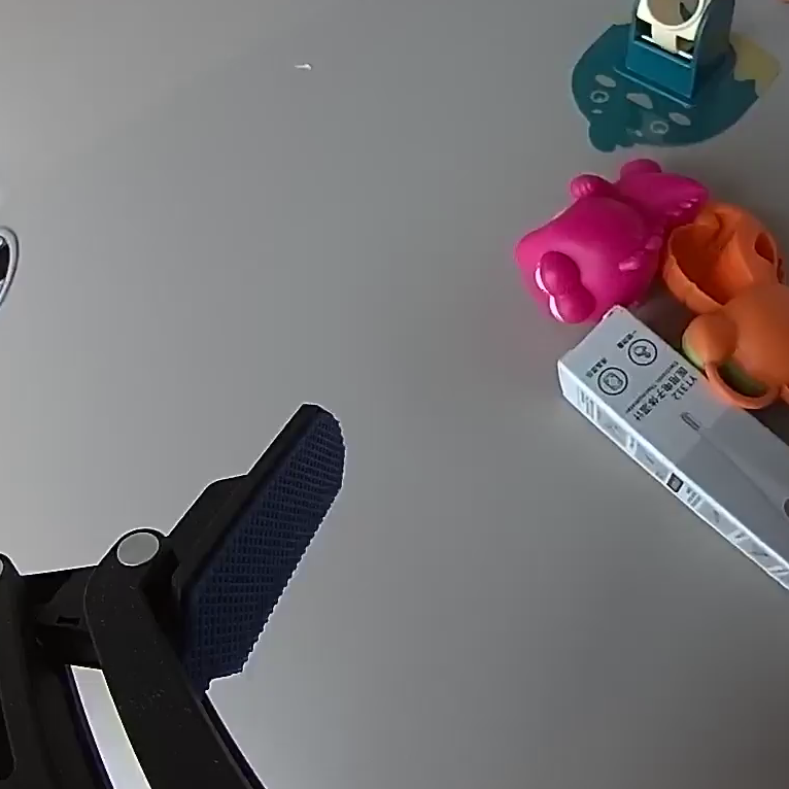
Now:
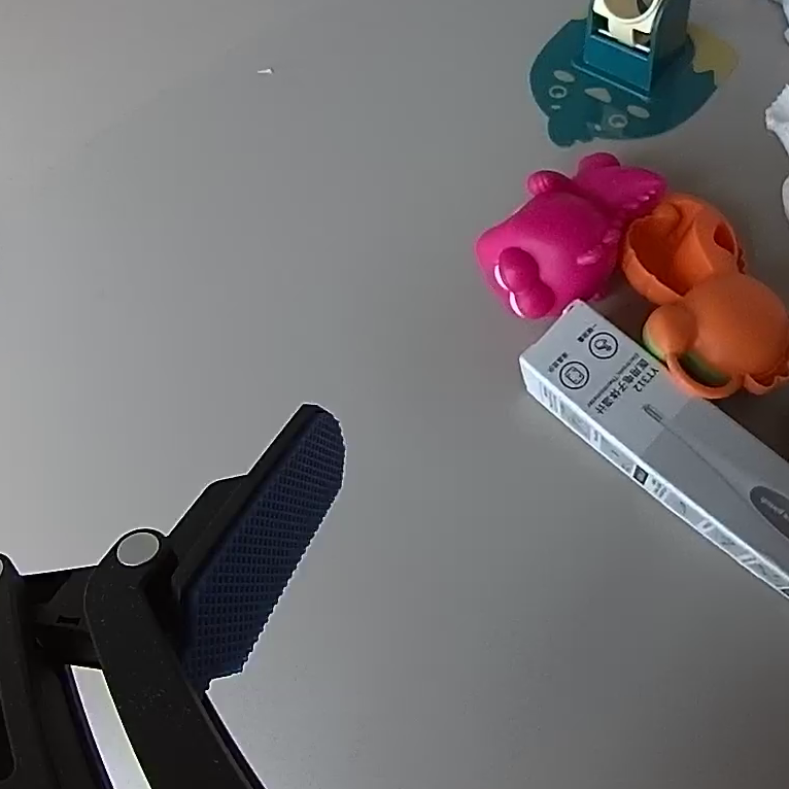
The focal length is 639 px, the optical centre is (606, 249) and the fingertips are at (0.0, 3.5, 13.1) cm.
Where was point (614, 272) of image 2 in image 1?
[655, 279]
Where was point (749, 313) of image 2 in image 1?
[788, 324]
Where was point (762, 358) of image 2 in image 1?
out of view
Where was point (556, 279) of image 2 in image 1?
[597, 284]
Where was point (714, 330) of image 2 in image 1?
[753, 340]
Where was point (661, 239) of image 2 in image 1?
[702, 247]
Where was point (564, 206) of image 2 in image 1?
[606, 211]
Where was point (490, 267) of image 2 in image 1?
[531, 270]
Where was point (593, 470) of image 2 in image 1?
[626, 477]
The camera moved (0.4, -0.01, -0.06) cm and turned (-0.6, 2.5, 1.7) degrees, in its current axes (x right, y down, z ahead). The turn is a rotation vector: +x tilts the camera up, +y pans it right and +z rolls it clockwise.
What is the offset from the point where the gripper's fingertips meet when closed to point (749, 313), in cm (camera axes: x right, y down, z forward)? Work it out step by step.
Match in image 1: (788, 324)
Lens distortion: too large to triangulate
Depth ≈ 18.4 cm
Right of the camera = (x − centre x) × depth ÷ focal length = (749 − 606) × 18.4 ÷ 639 = 4.1 cm
Down from the camera = (y − centre y) × depth ÷ focal length = (313 − 249) × 18.4 ÷ 639 = 1.8 cm
From the fingertips = (right, down, depth) − fingertips = (4.1, 1.8, 18.4) − (0.0, 3.5, 13.1) = (4.1, -1.7, 5.3) cm
Is that point where the fingertips would close? no
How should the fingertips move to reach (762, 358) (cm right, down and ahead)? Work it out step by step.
Match in image 1: out of view, so can't triangulate
Depth ≈ 18.0 cm
Right of the camera ≈ 4.5 cm
Down from the camera ≈ 3.2 cm
From the fingertips = (right, down, depth) − fingertips = (4.5, 3.2, 18.0) − (0.0, 3.5, 13.1) = (4.5, -0.3, 4.9) cm
Is that point where the fingertips would close? no
